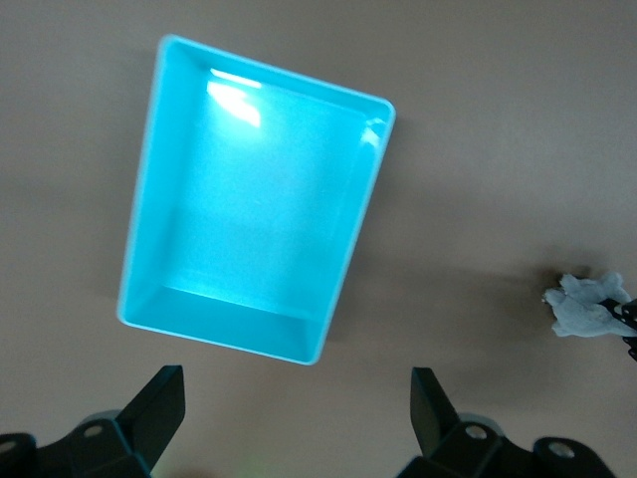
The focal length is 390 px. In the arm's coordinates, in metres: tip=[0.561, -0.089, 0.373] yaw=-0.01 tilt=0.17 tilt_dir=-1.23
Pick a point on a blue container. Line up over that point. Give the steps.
Blue container: at (348, 239)
Spot straight below the gripper: (298, 222)
Offset right in the picture ≈ 0.058 m
Offset up in the picture ≈ -0.004 m
Picture right, in the arm's axes = (cos(yaw), sin(yaw)) = (cos(-0.01), sin(-0.01)) = (1.000, -0.010)
Picture up, in the arm's axes = (-sin(yaw), cos(yaw)) = (0.010, 1.000)
Move = offset right × picture right + offset up × picture up = 0.058 × (1.000, -0.010) + (-0.004) × (0.010, 1.000) = (0.058, -0.005) m
Target = tip + move = (0.561, -0.089) + (0.058, -0.005) = (0.619, -0.094) m
Length of the move = √(0.058² + (-0.005)²) = 0.058 m
Lined up before the move (within 0.02 m)? 0.058 ≥ 0.02, so no
